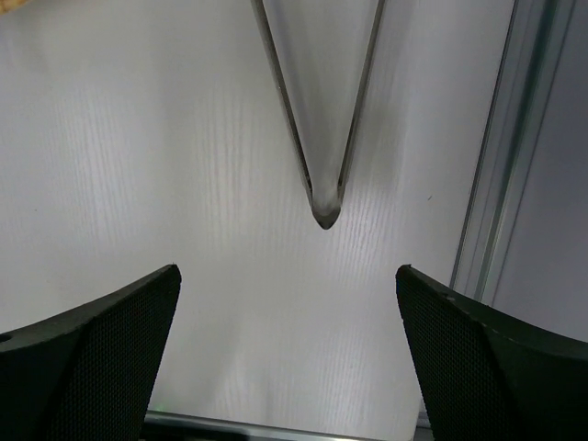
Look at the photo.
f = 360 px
* **the spot at column 157, row 215 depth value:** 10.5 inches
* **the spot at column 577, row 168 distance from viewpoint:** 8.8 inches
* **closest between the spot at column 456, row 371 and the spot at column 407, row 228:** the spot at column 456, row 371
* **the spot at column 108, row 36 z distance from camera:** 8.9 inches
* **point-to-point distance the spot at column 157, row 215–the spot at column 456, row 371:** 9.0 inches
* **range to the spot at column 458, row 243:** 9.9 inches
* **range to the spot at column 257, row 140:** 9.4 inches
* **the spot at column 458, row 243 ↔ the spot at column 108, row 36 distance:** 10.6 inches
